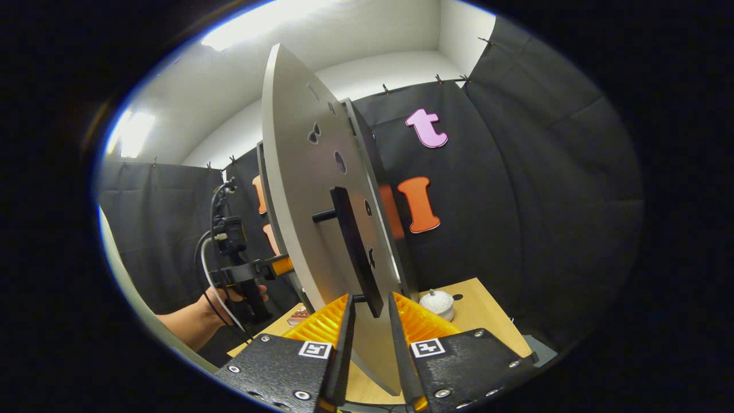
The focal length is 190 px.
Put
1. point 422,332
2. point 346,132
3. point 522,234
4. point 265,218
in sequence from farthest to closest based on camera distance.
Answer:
point 265,218 → point 522,234 → point 346,132 → point 422,332

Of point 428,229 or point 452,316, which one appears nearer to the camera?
point 452,316

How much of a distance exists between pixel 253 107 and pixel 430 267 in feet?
5.912

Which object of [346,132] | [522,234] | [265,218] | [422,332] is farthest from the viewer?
[265,218]

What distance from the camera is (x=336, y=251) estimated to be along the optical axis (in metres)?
0.159

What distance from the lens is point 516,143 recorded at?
55.4 cm

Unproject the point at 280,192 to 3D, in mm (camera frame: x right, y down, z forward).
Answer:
(-59, -14, 114)

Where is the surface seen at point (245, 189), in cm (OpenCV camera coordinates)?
(-80.2, -16.2, 99.8)

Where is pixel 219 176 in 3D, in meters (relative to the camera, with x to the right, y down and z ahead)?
(-1.187, -0.313, 1.087)

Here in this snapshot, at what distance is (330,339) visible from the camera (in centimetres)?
7.0

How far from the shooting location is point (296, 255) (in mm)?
113

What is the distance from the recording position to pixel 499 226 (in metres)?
0.639

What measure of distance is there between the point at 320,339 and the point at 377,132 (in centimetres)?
82.4

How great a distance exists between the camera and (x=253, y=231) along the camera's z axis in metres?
0.976

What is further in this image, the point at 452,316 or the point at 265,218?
the point at 265,218

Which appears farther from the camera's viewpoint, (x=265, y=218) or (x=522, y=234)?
(x=265, y=218)

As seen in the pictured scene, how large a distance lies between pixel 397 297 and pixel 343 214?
0.081 metres

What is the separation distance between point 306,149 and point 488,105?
937 mm

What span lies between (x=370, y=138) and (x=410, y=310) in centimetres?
53.0

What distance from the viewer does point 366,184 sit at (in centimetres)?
36.8

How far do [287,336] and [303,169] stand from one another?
0.453ft

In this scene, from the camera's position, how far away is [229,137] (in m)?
1.127

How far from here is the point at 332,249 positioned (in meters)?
0.152
